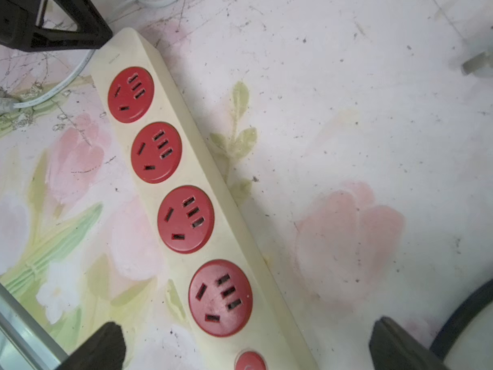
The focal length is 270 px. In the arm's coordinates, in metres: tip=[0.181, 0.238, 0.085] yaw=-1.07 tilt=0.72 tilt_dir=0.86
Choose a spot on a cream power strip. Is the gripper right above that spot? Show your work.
Cream power strip: pixel (262, 368)
Going straight down, the gripper lands at: (272, 302)
Gap right in the picture ≈ -0.006 m
Gap up in the picture ≈ -0.029 m
Picture right, in the arm's axes = (cos(yaw), sin(yaw)) = (cos(-1.07), sin(-1.07)) = (0.480, -0.877)
Picture up, in the arm's axes = (-sin(yaw), cos(yaw)) = (0.877, 0.480)
Move = gap right × picture right + gap up × picture up = -0.006 × (0.480, -0.877) + (-0.029) × (0.877, 0.480) = (-0.028, -0.009) m
Target = tip + move = (0.181, 0.238) + (-0.028, -0.009) = (0.153, 0.229) m
Distance to move = √((-0.028)² + (-0.009)²) = 0.029 m
Lined up (within 0.02 m)? 0.029 ≥ 0.02, so no
